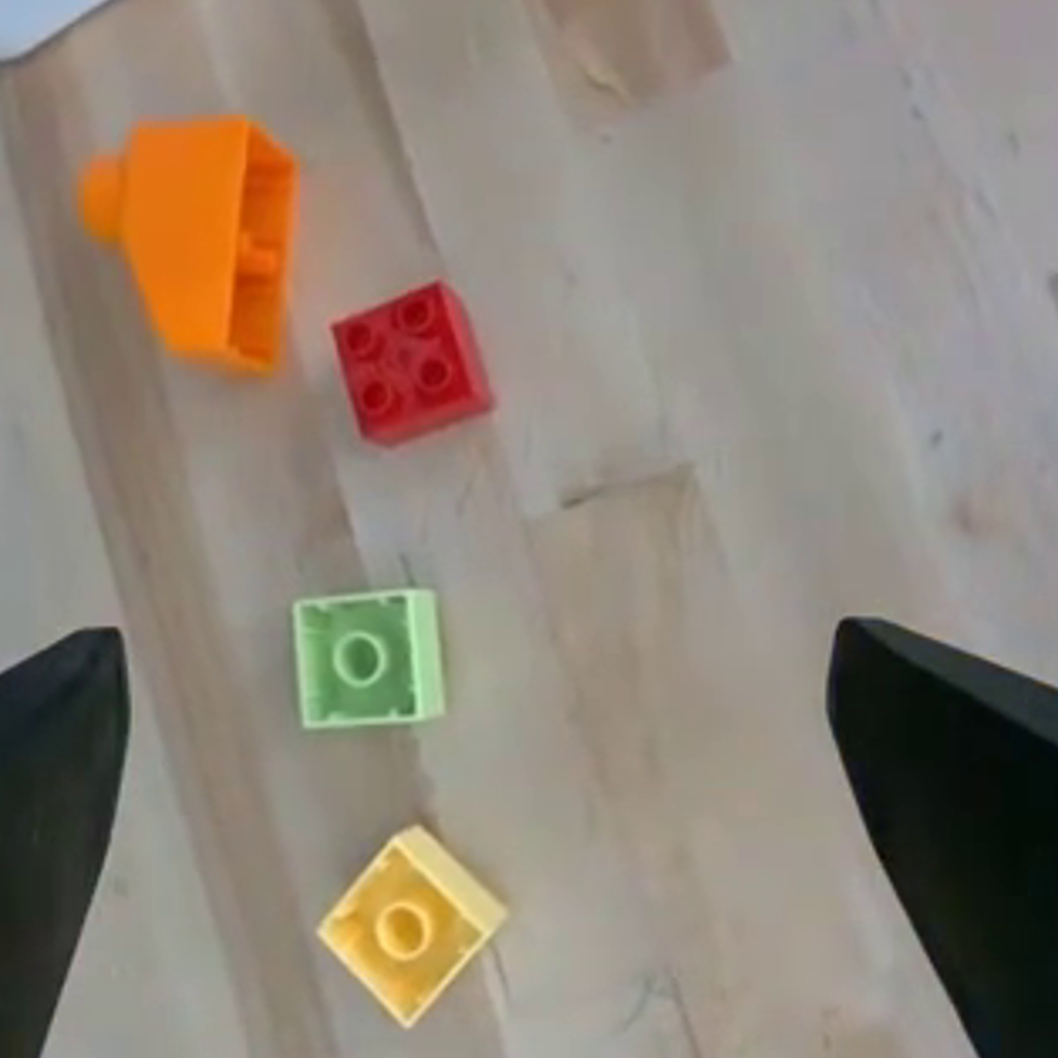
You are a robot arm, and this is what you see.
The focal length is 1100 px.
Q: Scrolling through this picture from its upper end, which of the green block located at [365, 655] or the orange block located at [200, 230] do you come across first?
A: the orange block
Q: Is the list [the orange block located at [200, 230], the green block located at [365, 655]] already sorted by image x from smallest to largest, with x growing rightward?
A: yes
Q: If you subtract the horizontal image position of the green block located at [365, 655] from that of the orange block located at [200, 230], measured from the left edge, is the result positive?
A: no
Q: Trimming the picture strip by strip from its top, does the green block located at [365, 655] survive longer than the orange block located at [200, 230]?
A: yes
